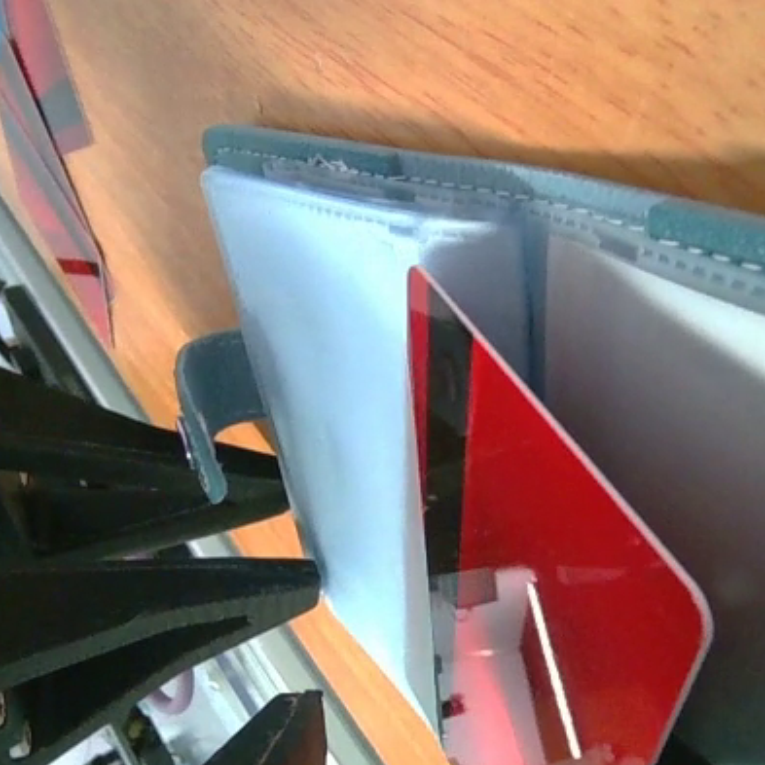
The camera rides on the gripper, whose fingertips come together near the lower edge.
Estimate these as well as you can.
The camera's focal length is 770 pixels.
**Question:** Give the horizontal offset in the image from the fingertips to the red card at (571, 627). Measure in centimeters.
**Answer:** 1.2 centimeters to the right

